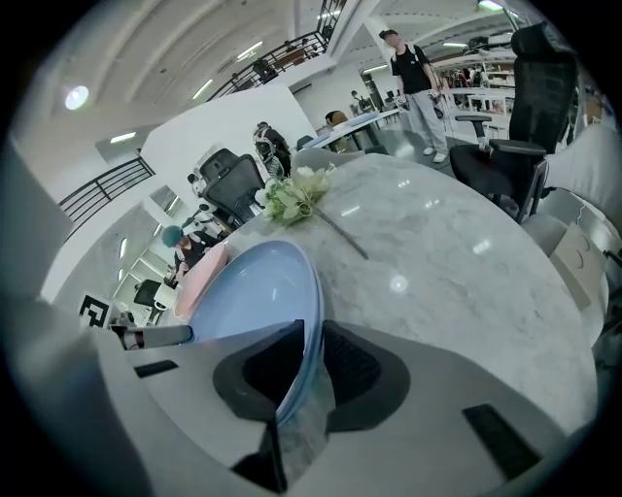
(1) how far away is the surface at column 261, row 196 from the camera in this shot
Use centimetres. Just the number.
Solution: 32.1
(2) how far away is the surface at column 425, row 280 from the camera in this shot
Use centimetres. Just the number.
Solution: 10.8
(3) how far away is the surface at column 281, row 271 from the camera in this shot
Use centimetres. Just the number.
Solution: 18.1
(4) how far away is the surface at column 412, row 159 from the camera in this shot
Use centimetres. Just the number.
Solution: 163.0
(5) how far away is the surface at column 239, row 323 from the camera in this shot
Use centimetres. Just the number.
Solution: 16.7
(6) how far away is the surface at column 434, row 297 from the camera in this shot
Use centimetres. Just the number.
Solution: 9.5
